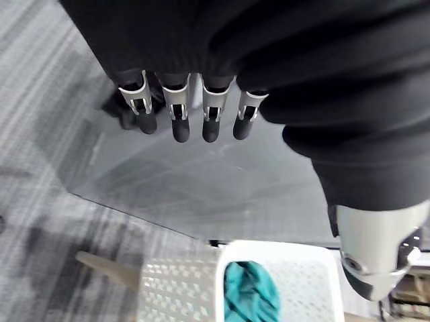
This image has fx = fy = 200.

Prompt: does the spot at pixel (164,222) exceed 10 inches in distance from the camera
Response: yes

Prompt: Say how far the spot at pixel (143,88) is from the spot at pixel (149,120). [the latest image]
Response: About 1.5 inches, straight-line.

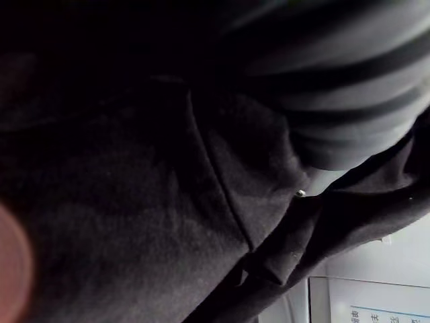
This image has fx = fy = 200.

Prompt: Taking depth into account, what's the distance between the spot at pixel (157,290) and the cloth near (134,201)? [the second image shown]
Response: About 1.2 inches, straight-line.

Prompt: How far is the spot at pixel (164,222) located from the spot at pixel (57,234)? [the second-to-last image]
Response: My estimate is 10.9 inches.

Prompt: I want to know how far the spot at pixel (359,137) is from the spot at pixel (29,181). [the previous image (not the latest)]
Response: Close to 26.1 inches.

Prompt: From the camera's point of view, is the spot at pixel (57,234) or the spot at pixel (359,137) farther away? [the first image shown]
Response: The spot at pixel (57,234), by depth.

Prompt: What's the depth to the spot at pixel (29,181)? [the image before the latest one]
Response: 19.4 inches.

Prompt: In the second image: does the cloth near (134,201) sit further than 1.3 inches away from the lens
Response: yes

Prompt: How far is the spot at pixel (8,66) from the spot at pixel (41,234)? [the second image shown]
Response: Roughly 2.0 inches.

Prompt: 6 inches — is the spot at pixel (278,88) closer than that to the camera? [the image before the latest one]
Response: yes

